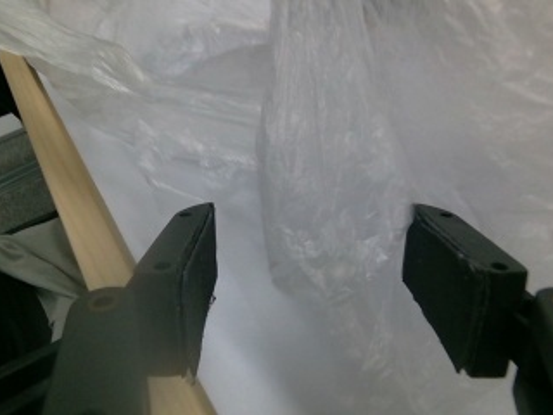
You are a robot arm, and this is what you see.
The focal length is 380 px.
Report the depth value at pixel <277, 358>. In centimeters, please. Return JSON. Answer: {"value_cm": 15.5}
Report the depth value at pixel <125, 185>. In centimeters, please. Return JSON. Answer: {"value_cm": 22.2}
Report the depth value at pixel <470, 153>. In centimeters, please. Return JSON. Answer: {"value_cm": 21.7}
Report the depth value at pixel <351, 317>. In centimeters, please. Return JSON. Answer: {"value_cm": 15.0}
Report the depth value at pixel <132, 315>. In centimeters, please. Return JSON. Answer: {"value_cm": 6.4}
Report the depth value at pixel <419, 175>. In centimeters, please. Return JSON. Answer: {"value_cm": 21.2}
